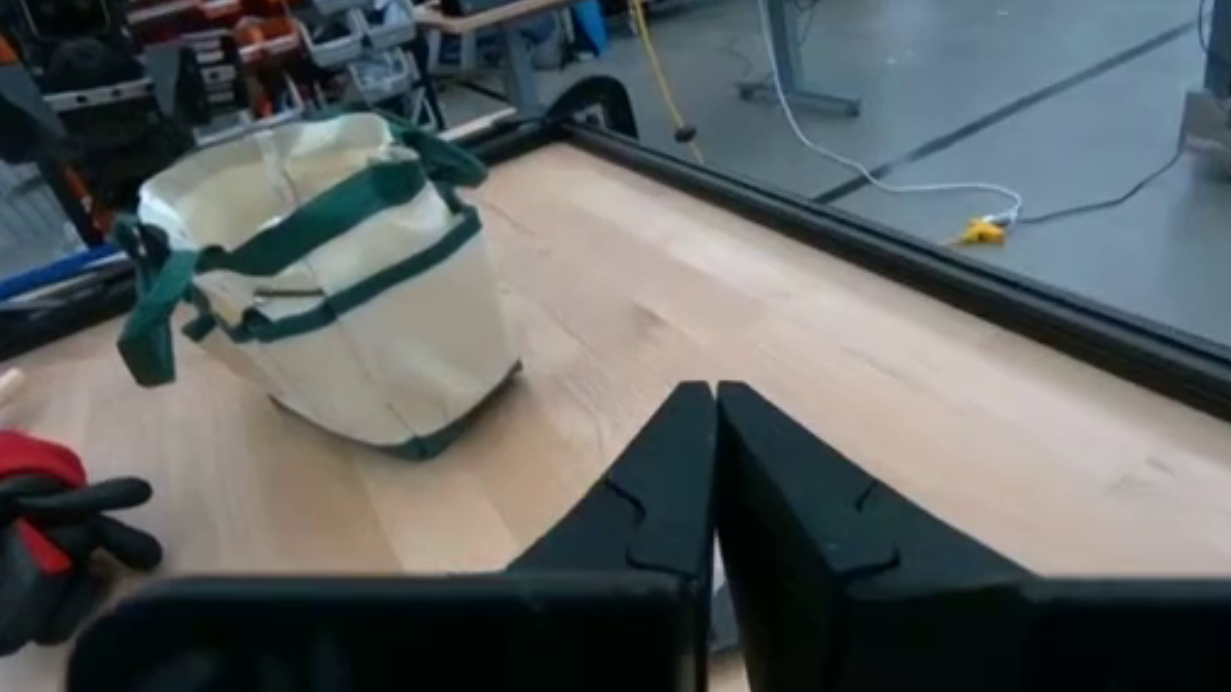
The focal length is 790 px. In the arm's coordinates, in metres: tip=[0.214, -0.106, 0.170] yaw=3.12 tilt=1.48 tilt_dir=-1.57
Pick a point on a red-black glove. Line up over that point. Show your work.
Red-black glove: at (18, 526)
Where the gripper would land: below the image
Gap right in the image ≈ -0.321 m
Gap up in the image ≈ 0.177 m
Image right, in the arm's axes = (cos(yaw), sin(yaw)) = (cos(3.12), sin(3.12)) = (-1.000, 0.022)
Image up, in the arm's axes = (-sin(yaw), cos(yaw)) = (-0.022, -1.000)
Move = gap right × image right + gap up × image up = -0.321 × (-1.000, 0.022) + 0.177 × (-0.022, -1.000) = (0.317, -0.184) m
Goal = tip + move = (0.214, -0.106) + (0.317, -0.184) = (0.531, -0.290) m
Distance to move = √(0.317² + (-0.184)²) = 0.367 m
Lined up to begin with (within 0.02 m)? 0.367 ≥ 0.02, so no
